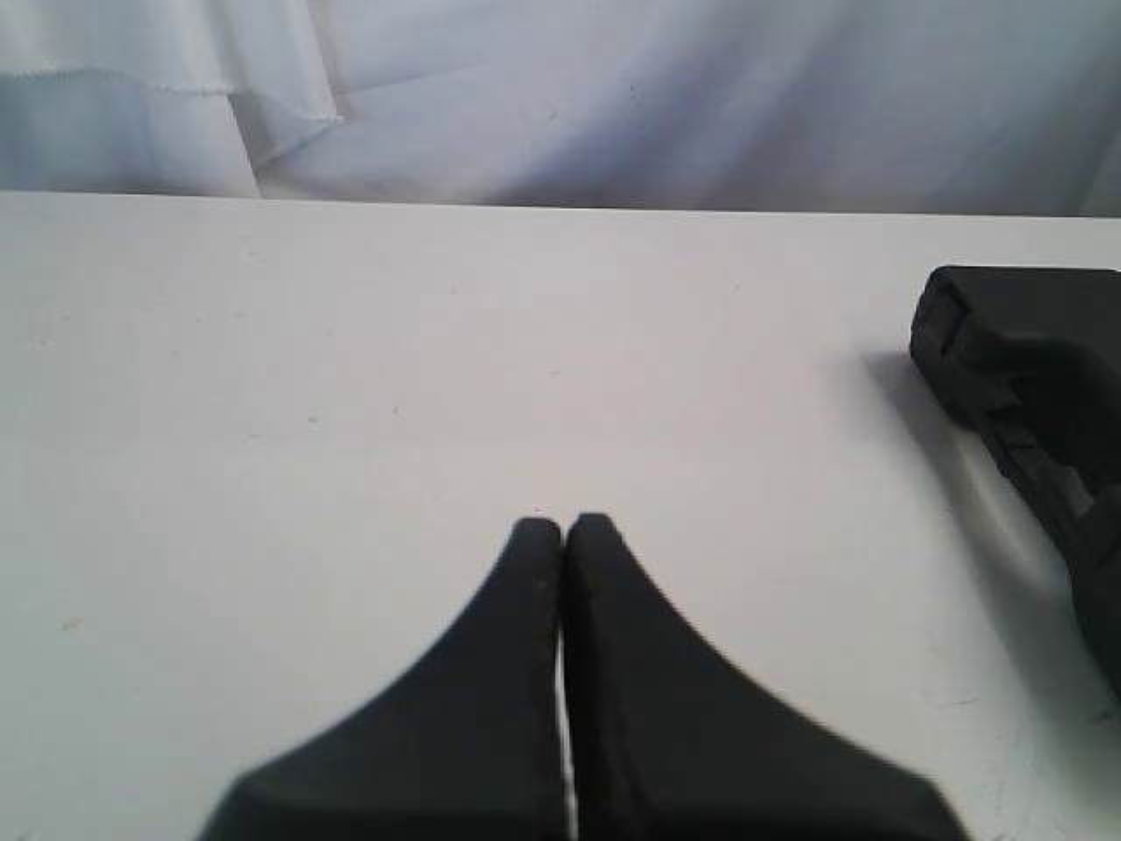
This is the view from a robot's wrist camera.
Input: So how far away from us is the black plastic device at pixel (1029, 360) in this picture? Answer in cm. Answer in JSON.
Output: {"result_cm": 40.8}
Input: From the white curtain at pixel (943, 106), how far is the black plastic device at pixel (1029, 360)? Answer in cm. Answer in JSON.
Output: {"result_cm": 46.5}
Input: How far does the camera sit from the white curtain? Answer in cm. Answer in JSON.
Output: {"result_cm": 78.6}
